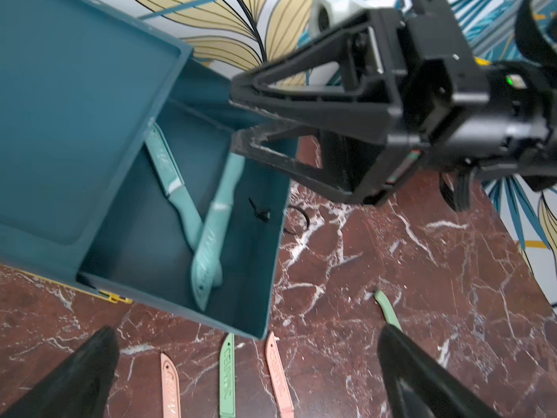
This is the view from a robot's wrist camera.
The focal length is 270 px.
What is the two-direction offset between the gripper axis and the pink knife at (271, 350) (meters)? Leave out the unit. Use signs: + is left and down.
-0.035, 0.259
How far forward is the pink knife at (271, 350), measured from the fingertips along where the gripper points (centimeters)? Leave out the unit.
16.3
